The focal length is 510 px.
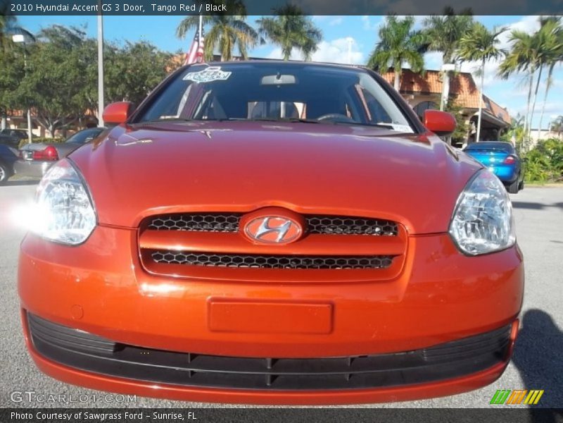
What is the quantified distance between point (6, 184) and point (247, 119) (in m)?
11.8

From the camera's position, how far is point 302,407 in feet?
7.13

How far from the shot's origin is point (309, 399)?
156cm

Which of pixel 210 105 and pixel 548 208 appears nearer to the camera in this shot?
pixel 210 105

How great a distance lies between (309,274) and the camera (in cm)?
159

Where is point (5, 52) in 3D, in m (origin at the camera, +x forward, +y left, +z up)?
(31.89, 17.42, 10.01)

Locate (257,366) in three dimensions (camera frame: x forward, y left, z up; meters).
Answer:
(1.60, 0.07, -0.49)

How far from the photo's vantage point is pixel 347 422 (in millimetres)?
2057

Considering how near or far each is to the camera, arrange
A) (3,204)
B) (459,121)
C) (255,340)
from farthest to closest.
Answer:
1. (459,121)
2. (3,204)
3. (255,340)

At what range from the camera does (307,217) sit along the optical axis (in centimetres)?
167

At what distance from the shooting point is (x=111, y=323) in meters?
1.57

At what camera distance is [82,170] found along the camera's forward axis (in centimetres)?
184

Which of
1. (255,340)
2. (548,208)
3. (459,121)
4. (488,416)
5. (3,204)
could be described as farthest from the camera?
(459,121)

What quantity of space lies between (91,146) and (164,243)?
2.49ft

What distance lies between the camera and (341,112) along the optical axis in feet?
10.0

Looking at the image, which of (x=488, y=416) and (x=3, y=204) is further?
(x=3, y=204)

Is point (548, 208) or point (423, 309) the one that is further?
point (548, 208)

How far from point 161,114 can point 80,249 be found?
1.37 m

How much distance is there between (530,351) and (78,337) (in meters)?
2.32

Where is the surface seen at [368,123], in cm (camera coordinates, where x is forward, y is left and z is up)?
(277, -48, 48)

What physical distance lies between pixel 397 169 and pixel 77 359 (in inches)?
50.9

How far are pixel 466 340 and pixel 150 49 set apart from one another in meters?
35.3

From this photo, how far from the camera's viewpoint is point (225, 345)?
154 centimetres
